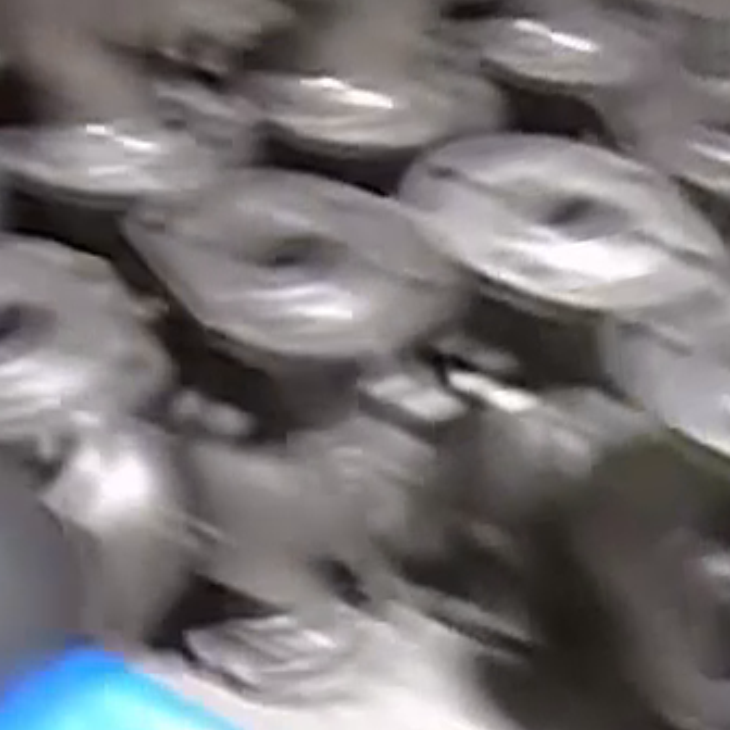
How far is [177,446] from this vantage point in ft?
2.895

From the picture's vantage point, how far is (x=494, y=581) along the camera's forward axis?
99.6 cm

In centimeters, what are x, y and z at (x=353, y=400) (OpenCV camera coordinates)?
(-0.7, 2.0, 88.1)

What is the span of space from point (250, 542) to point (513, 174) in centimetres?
25.8

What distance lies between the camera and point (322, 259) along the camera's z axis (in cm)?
85.8

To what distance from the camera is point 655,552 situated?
845 millimetres

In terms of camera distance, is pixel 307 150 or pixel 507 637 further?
pixel 507 637

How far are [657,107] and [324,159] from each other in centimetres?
24.9

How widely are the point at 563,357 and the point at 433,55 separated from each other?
0.199m

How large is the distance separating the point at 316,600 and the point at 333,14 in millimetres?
356

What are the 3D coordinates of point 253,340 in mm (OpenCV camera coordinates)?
(-57, -12, 811)

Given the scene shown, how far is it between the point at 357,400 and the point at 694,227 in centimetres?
21.7

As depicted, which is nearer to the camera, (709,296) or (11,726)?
(11,726)

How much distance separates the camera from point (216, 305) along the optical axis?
2.686 ft

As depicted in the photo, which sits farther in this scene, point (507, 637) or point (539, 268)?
point (507, 637)

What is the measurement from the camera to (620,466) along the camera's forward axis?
33.56 inches

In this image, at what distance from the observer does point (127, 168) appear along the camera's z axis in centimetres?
86.0

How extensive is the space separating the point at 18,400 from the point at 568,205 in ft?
1.051

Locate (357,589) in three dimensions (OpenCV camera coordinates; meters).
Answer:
(-0.005, 0.143, 1.009)

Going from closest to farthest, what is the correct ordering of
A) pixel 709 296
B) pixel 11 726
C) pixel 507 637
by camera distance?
pixel 11 726, pixel 709 296, pixel 507 637

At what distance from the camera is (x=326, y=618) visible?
0.997 metres

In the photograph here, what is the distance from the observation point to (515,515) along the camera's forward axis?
96.2cm

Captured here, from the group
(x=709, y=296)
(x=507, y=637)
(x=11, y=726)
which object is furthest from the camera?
(x=507, y=637)
